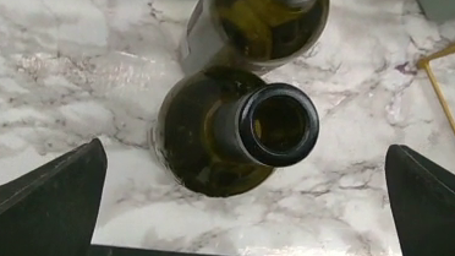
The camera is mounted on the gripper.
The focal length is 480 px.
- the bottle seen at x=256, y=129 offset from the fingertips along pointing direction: 0.6 inches
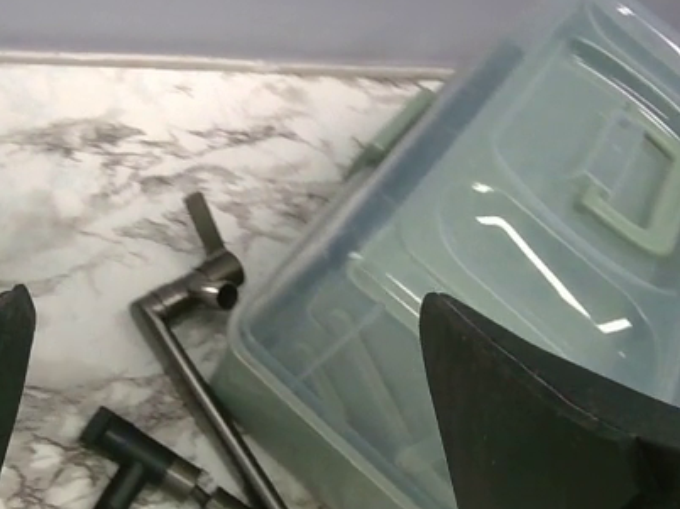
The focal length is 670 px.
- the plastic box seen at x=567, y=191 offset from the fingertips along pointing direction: 6.5 inches
